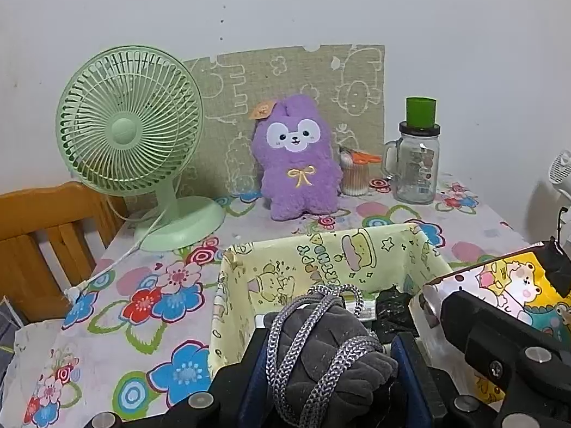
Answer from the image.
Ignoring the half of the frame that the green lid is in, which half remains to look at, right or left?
left

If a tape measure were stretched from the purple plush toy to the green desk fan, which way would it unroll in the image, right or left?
left

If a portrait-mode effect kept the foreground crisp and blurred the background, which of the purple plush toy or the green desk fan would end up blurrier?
the purple plush toy

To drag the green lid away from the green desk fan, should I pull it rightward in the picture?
yes

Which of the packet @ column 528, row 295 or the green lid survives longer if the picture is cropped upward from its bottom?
the green lid

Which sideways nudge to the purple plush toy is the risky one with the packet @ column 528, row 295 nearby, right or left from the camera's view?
right

